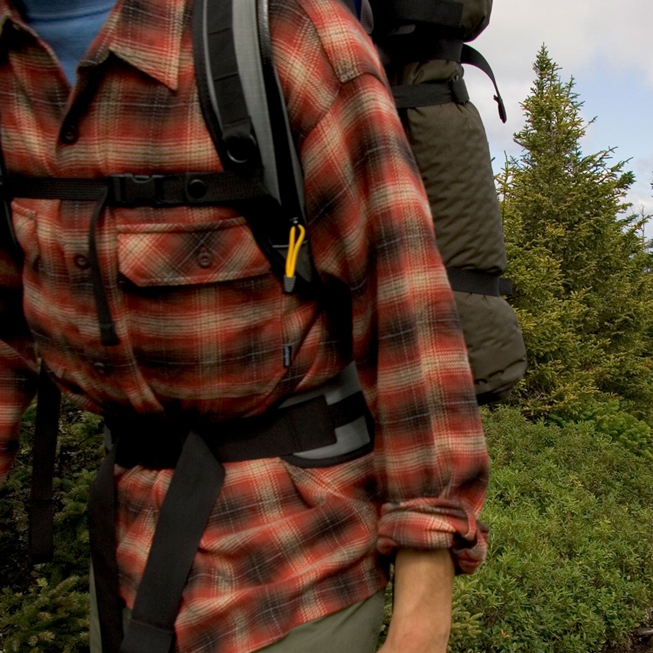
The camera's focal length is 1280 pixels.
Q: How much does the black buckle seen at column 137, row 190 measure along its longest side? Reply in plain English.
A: Maybe 0.05 metres.
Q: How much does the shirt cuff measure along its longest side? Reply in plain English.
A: Maybe 0.11 metres.
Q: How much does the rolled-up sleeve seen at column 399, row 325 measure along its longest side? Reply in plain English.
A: Maybe 0.52 metres.
